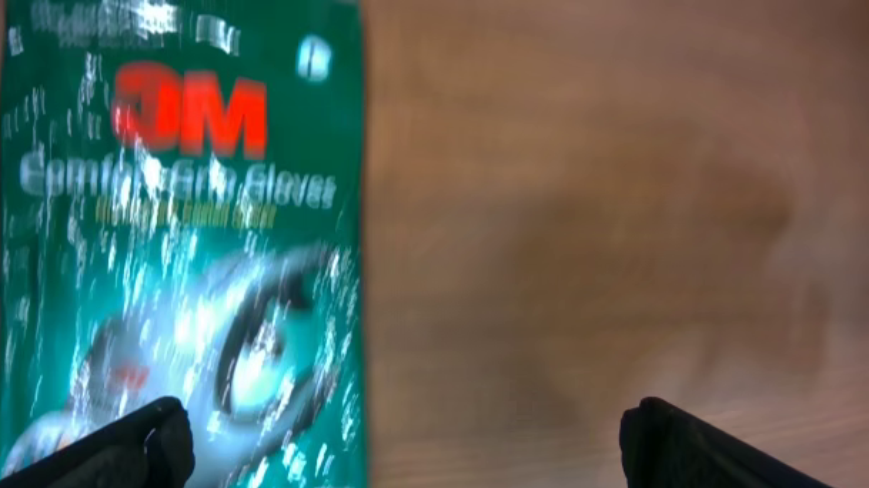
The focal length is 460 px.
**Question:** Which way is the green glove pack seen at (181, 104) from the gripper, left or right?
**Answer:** left

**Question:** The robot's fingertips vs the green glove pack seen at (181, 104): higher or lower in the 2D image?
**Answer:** lower

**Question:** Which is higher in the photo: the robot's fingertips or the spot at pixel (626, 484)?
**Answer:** the robot's fingertips

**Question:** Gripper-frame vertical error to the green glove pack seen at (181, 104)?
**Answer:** 4.6 centimetres up

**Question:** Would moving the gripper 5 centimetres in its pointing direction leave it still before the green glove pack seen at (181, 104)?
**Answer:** yes

